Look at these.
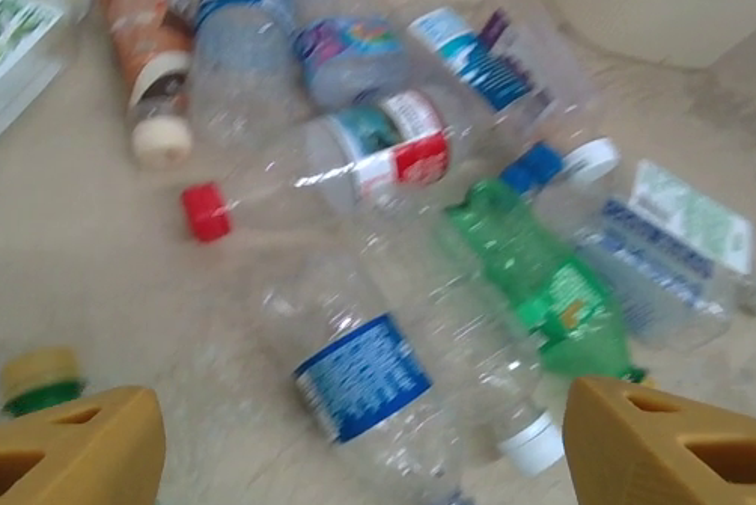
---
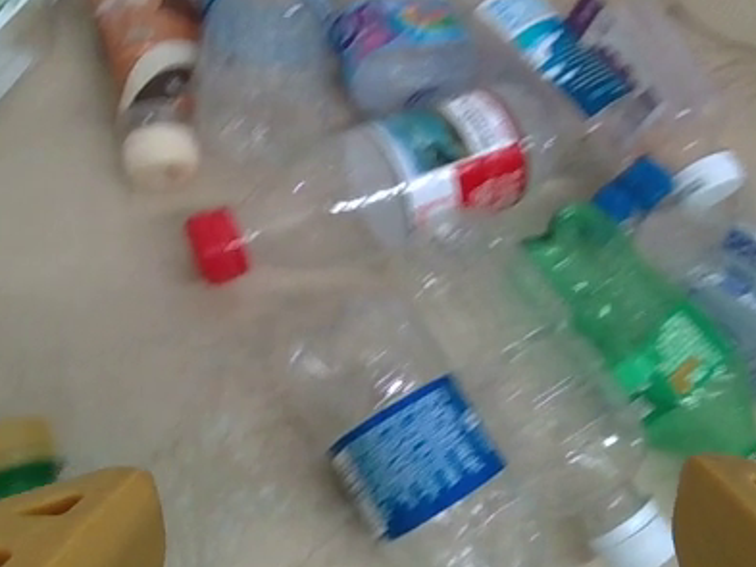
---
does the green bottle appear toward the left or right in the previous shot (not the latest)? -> left
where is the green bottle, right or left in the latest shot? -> left
